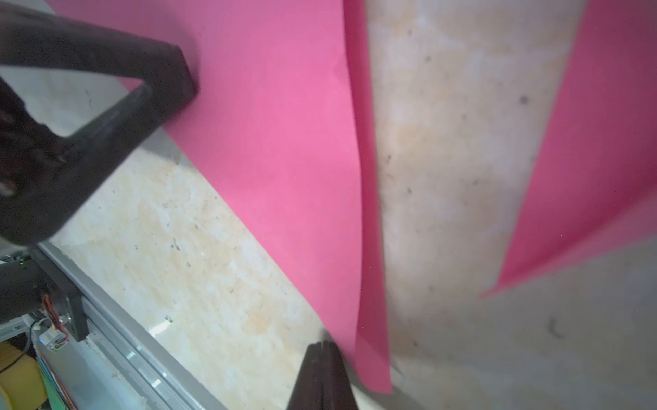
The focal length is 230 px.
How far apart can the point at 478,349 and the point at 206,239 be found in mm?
120

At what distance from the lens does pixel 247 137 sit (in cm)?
8.1

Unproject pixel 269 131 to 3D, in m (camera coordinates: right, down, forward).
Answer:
(-0.018, -0.026, 0.076)

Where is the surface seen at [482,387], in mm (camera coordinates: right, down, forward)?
(48, 48, 69)

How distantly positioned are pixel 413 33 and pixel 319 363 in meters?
0.095

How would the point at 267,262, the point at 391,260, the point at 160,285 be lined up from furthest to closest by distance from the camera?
the point at 160,285 → the point at 267,262 → the point at 391,260

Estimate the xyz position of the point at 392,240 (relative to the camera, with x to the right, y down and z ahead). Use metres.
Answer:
(0.021, 0.007, 0.072)

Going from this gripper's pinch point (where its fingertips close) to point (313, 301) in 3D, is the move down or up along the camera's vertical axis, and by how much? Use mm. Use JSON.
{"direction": "up", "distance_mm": 19}

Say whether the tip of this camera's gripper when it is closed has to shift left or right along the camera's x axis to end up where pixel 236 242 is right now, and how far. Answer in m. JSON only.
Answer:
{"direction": "left", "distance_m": 0.041}

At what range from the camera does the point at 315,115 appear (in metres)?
0.069

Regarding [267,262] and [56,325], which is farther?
[56,325]

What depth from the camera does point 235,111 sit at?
8.0cm

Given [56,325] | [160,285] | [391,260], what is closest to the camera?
[391,260]

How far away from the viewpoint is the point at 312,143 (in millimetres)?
71

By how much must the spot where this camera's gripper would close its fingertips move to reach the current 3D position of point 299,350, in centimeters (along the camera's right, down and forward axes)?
(-1.2, 0.6, 1.0)

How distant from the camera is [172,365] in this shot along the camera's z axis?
0.176 m

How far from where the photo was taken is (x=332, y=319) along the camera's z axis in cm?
9.0

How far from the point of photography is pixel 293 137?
0.073 metres

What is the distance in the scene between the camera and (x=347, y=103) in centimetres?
6.4

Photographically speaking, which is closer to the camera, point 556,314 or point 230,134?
point 556,314

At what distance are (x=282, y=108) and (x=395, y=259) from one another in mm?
57

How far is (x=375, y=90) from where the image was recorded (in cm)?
6.2

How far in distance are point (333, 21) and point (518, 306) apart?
85 millimetres

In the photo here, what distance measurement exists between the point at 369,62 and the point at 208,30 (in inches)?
2.31

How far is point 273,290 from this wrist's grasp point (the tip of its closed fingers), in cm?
3.2

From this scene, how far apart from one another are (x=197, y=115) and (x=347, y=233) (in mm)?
74

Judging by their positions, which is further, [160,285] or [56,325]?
[56,325]
